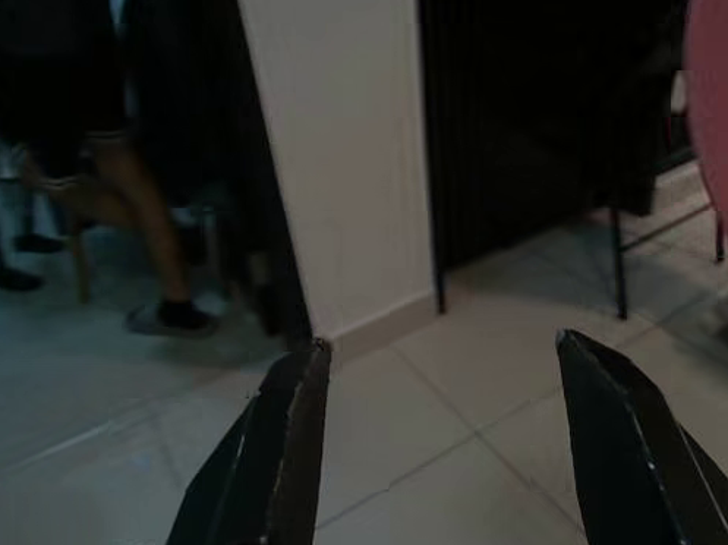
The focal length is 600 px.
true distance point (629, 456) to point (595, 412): 1.3 cm
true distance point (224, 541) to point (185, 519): 1.0 cm
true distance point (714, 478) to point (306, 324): 115.4 cm
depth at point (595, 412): 8.8 cm
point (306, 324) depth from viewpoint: 121.1 cm
